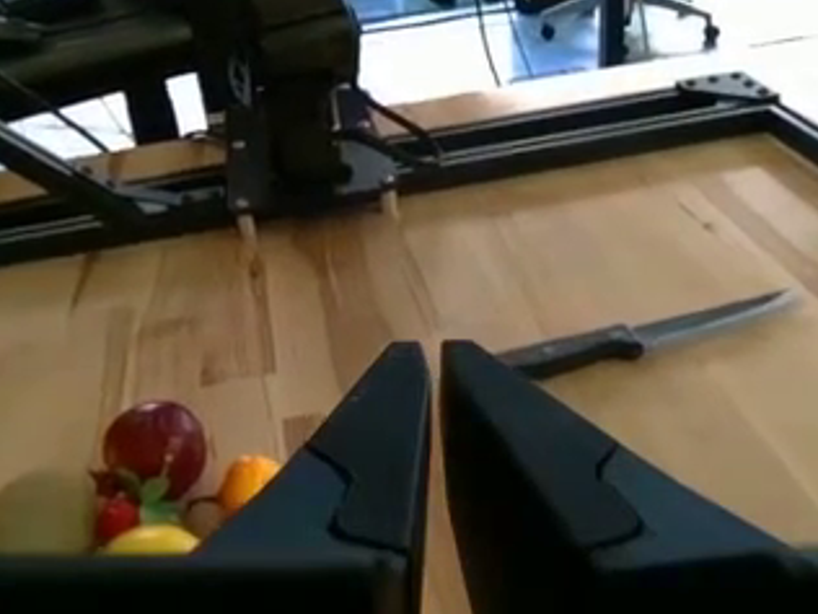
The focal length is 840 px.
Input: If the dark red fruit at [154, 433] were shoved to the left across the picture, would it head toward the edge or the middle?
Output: the edge
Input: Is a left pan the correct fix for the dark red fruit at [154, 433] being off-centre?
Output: yes
